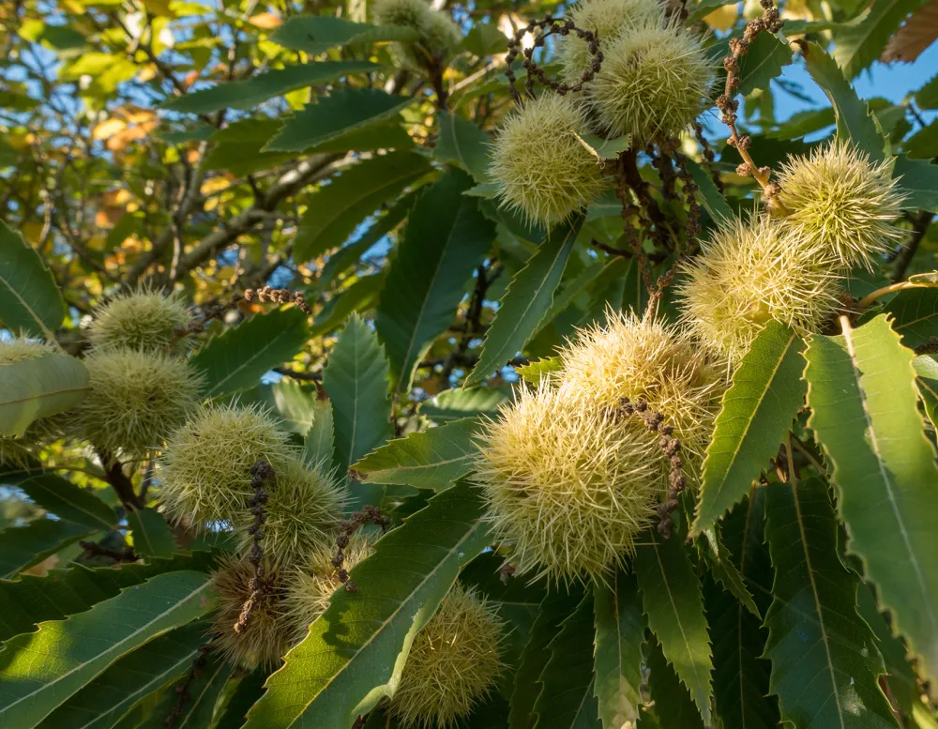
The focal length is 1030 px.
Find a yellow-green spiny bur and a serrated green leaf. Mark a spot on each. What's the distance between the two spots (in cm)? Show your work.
Yellow-green spiny bur: at (567, 482), depth: about 36.9 cm
Serrated green leaf: at (431, 273), depth: about 63.1 cm
Offset across the image: about 11.4 cm
Depth offset = 63.1 - 36.9 = 26.2 cm
Distance = sqrt(offset across the image^2 + depth offset^2) = sqrt(11.4^2 + 26.2^2) = 28.6 cm
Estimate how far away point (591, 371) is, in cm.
39.8
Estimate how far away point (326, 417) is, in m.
0.543
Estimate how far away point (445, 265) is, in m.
0.633
